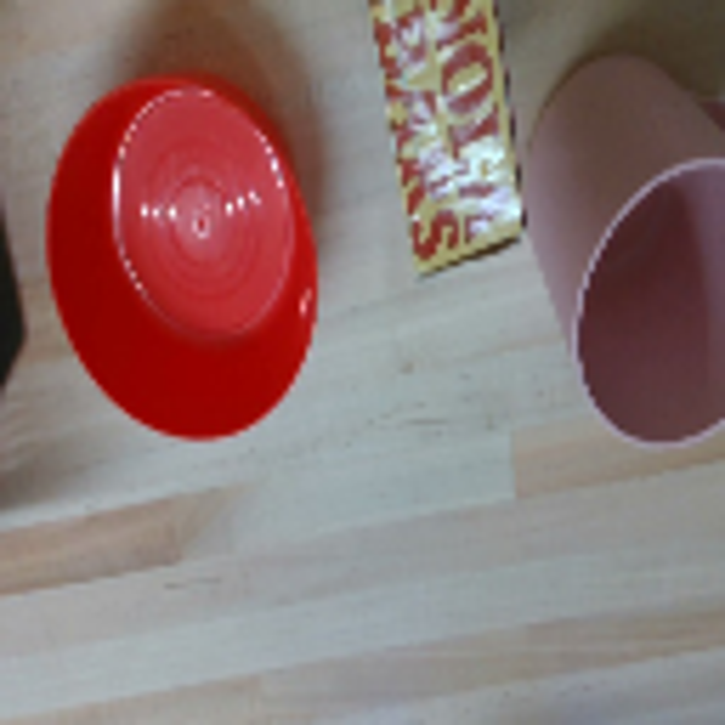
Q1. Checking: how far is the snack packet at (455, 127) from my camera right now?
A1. It's about 7.5 in away.

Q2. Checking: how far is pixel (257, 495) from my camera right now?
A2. It's about 14.8 in away.

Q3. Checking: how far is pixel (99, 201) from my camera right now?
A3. It's about 12.2 in away.

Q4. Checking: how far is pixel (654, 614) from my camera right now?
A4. It's about 15.7 in away.

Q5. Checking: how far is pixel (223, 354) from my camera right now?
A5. It's about 13.1 in away.

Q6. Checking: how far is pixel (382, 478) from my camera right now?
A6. It's about 14.6 in away.

